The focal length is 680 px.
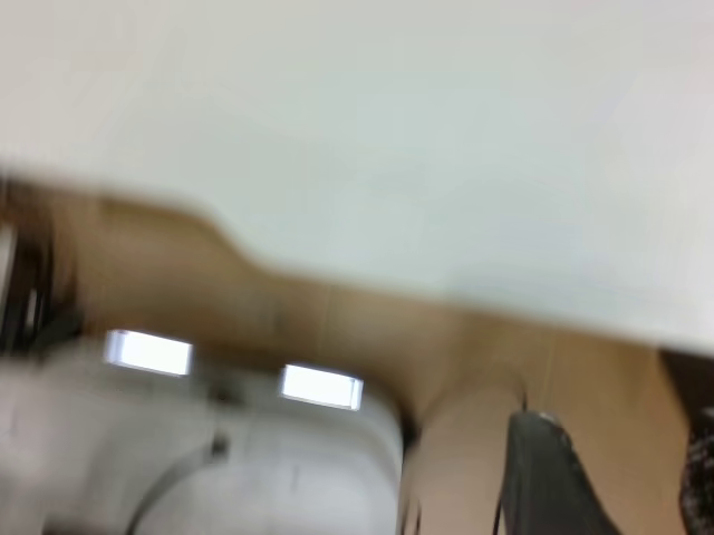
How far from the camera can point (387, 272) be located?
410mm

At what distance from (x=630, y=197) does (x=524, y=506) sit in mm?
340

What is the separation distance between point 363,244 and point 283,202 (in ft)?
0.18

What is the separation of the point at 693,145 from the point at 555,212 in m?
0.08

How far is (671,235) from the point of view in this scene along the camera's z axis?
1.280 feet

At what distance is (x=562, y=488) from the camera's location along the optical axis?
9.4 centimetres

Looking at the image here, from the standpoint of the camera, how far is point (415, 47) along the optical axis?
395 millimetres

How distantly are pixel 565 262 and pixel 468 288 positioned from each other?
0.06 meters

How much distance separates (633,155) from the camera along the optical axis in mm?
390

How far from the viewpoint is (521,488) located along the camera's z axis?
3.70 inches

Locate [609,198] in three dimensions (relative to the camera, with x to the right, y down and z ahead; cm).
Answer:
(14.9, -4.3, 39.3)

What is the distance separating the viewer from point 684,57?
38.0cm

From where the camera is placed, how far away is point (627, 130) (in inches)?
15.35

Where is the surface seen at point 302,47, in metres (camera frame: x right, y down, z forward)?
(-0.028, -0.133, 0.402)

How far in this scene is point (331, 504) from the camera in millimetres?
488

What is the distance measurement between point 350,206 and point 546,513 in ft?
1.08

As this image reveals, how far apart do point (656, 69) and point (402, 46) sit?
0.14 meters

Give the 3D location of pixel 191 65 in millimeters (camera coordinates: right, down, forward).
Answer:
(-96, -125, 410)
